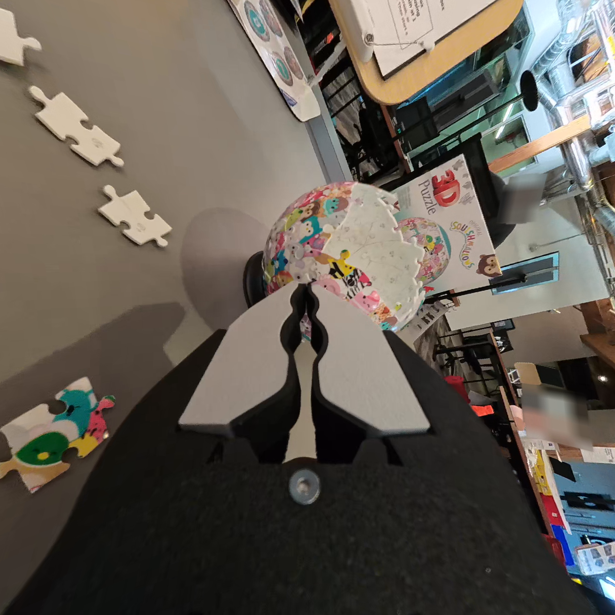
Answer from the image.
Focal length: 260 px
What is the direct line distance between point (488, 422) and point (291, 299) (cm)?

Estimated: 313.2 centimetres.

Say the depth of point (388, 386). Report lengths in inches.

Maybe 2.9 inches.

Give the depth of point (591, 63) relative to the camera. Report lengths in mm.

It's about 3745 millimetres away.

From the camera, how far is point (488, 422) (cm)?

Maybe 246.8 centimetres.

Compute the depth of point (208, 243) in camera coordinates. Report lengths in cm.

Around 19.3 centimetres.

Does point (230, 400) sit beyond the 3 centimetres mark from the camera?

yes

